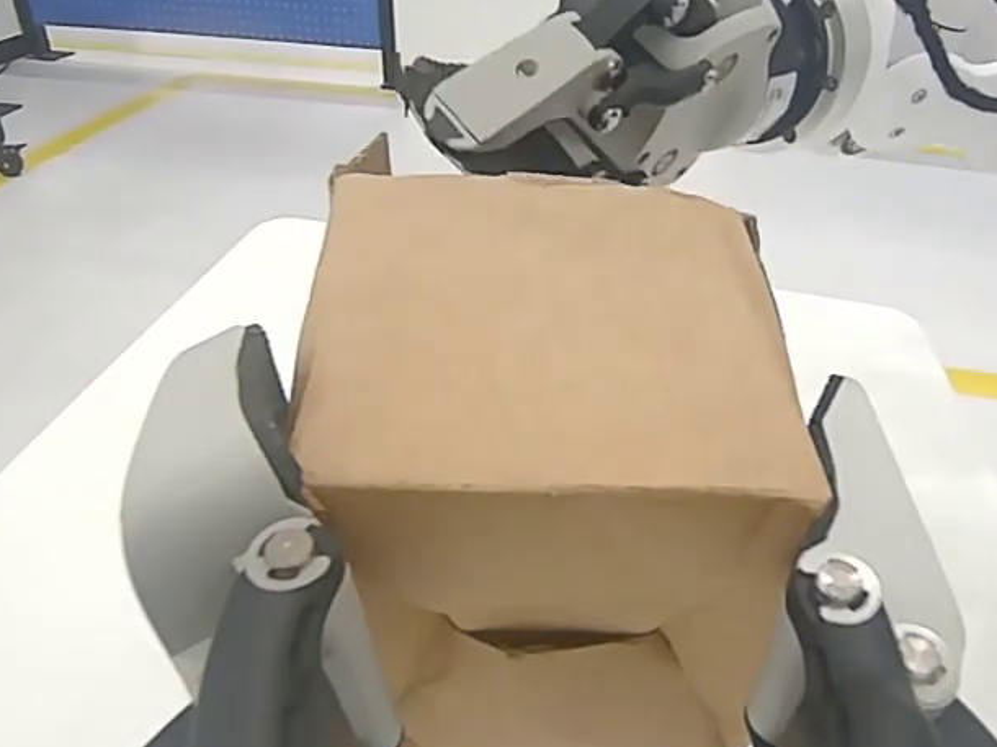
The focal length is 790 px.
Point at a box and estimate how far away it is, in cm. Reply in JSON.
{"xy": [548, 435], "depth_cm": 9.7}
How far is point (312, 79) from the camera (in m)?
3.103
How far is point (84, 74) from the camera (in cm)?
301.4
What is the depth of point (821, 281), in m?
2.068
